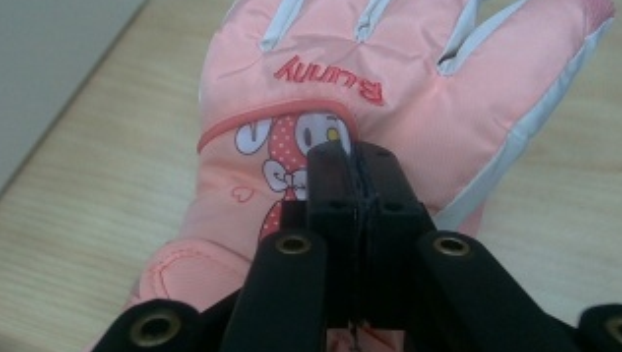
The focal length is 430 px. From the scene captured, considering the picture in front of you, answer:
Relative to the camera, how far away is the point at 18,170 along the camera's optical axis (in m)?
0.27

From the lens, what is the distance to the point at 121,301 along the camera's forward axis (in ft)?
0.76

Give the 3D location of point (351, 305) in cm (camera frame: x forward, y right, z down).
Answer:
(8.5, 0.8, 2.5)

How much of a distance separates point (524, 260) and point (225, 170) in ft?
0.59

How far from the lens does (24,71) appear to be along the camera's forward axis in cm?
25.7

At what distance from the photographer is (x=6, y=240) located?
0.25 meters

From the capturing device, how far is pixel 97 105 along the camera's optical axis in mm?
301

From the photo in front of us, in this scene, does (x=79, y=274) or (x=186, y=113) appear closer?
(x=79, y=274)

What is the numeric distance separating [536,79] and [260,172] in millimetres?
88

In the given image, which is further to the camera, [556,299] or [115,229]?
[115,229]

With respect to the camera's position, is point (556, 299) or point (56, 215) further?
point (56, 215)

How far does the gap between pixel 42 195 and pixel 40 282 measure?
0.06 meters

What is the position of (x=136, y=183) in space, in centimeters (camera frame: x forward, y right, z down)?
(26.9, -11.0, 0.5)

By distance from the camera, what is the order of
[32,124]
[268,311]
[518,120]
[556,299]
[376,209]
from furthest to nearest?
[32,124] > [556,299] > [518,120] > [376,209] > [268,311]

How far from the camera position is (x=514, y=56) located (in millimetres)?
127

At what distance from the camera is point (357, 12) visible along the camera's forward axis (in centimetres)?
15.9

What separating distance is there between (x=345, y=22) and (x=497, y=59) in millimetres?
58

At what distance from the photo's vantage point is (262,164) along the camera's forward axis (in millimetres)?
141

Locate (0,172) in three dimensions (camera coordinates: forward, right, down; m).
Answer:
(0.260, -0.192, -0.002)

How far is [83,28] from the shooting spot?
294 millimetres

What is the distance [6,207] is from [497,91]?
0.926ft

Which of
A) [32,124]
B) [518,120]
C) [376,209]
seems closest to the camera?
[376,209]

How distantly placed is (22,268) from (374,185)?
24.1 centimetres
